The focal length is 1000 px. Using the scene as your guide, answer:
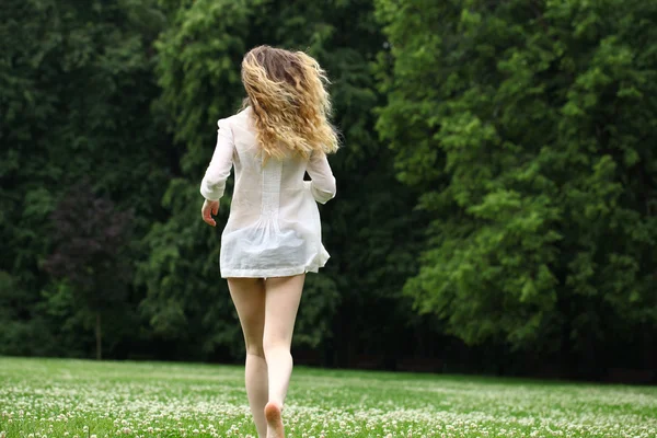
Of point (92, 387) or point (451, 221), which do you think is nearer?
point (92, 387)

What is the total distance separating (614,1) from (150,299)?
17.0 meters

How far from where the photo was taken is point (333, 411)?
9812 mm

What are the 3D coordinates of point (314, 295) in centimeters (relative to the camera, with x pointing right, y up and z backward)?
(-42, -234, -3073)

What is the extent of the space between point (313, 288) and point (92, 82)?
37.6 ft

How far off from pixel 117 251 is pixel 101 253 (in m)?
0.62

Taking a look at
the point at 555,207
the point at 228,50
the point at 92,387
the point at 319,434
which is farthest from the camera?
the point at 228,50

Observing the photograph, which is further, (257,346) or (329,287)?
(329,287)

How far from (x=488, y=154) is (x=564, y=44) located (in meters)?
3.48

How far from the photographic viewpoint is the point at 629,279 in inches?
963

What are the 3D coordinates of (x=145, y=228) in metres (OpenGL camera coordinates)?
(-6.51, -0.33, -35.41)

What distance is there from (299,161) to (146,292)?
3063 cm

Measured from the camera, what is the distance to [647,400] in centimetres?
1672

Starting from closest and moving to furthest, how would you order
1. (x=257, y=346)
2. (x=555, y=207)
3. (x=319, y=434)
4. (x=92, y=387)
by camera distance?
(x=257, y=346) → (x=319, y=434) → (x=92, y=387) → (x=555, y=207)

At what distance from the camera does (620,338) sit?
29734 millimetres

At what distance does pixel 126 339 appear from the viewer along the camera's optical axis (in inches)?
1423

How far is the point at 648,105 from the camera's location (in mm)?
25406

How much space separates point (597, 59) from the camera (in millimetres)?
24578

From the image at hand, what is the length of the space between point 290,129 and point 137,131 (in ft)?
106

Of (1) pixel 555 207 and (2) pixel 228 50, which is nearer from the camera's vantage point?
(1) pixel 555 207

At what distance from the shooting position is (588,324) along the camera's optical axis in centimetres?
2709

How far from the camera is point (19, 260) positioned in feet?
112

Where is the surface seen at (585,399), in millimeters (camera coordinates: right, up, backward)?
(4247, -2979, -16500)
